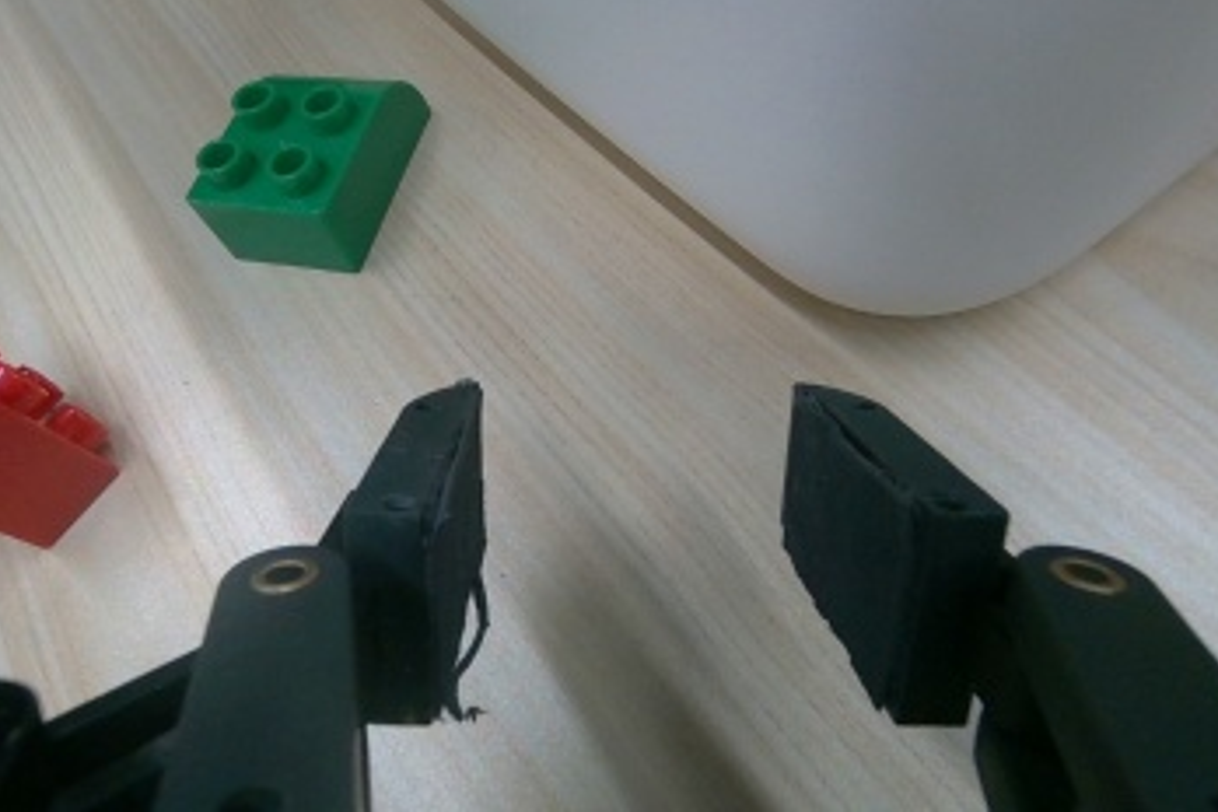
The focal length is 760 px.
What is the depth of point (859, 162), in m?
0.099
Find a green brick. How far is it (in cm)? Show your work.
Pixel: (306, 162)
Endpoints: (257, 261), (337, 82)
Apparent span = √((337 - 257)² + (261 - 82)²) = 196 px
Physical span ≈ 4.1 cm
Distance = focal length · physical span / apparent span = 760 · 4.1 / 196 = 15.9 cm
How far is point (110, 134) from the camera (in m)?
0.194
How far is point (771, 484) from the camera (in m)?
0.125
